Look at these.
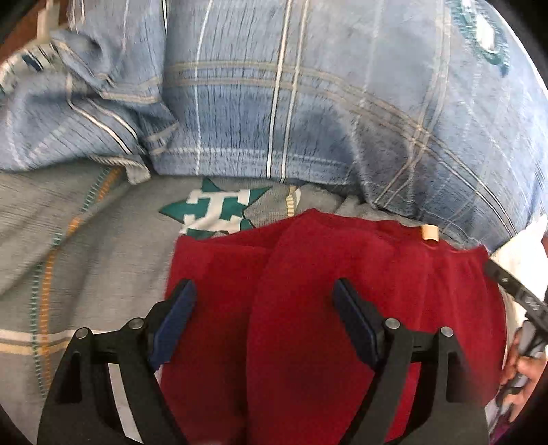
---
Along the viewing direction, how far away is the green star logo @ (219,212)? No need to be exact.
Approx. 7 inches
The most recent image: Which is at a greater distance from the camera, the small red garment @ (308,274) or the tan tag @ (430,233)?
The tan tag
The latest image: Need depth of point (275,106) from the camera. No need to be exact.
Approx. 6 inches
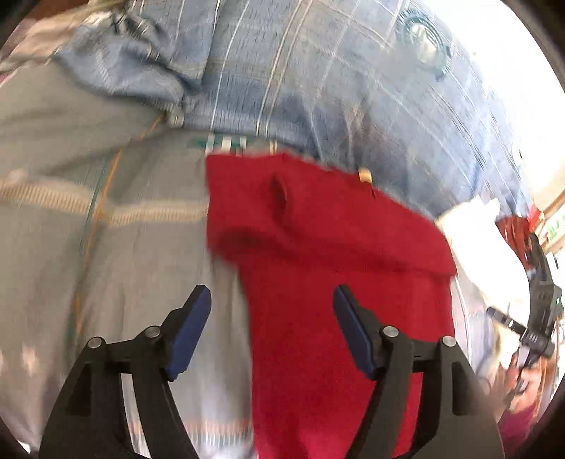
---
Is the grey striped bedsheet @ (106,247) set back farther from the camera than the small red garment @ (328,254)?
No
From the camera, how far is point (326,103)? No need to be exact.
Approx. 11 inches
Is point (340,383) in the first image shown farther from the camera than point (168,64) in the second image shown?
No
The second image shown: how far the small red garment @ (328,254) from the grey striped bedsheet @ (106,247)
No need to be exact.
Approx. 8 inches
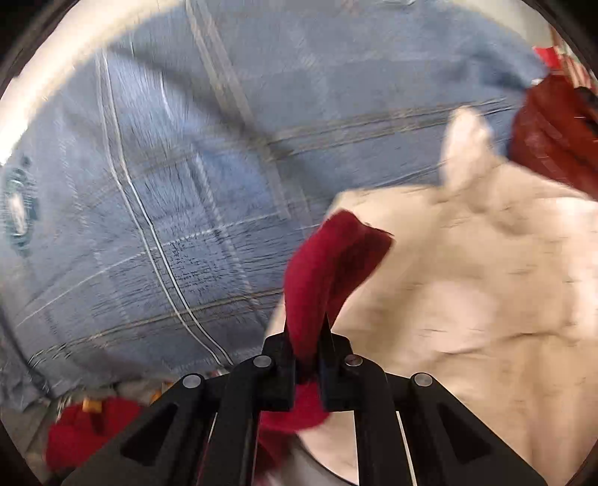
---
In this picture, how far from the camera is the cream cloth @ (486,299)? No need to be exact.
Approx. 5 inches
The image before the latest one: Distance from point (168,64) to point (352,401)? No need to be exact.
Approx. 17 inches
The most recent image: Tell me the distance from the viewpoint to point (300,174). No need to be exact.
Approx. 7 inches
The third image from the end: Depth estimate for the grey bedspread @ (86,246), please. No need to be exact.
Approx. 5 inches
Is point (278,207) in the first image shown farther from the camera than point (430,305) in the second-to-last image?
No
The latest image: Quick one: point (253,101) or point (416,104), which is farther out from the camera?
Point (416,104)
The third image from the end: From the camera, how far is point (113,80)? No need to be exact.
Approx. 4 inches
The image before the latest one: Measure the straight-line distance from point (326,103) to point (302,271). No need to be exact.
Approx. 10 inches
